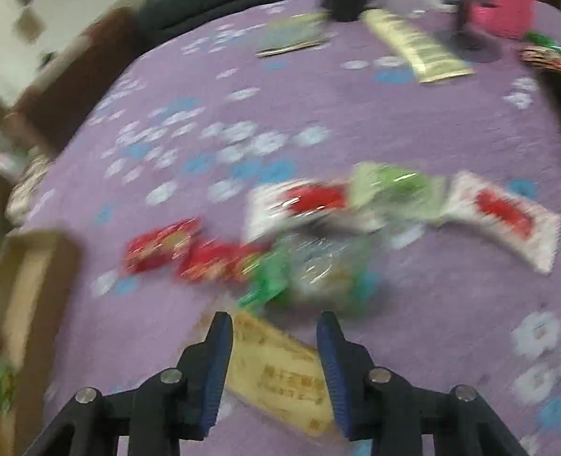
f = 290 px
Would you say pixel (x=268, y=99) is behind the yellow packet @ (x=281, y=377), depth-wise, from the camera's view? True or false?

true

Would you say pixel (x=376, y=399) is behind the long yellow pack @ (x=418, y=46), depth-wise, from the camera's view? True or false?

false

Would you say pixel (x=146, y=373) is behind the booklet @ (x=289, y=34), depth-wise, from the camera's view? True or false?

false

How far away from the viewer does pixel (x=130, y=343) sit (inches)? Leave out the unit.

6.9

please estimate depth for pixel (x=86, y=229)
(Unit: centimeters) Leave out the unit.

26.6

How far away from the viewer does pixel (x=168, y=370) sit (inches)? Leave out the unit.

3.0

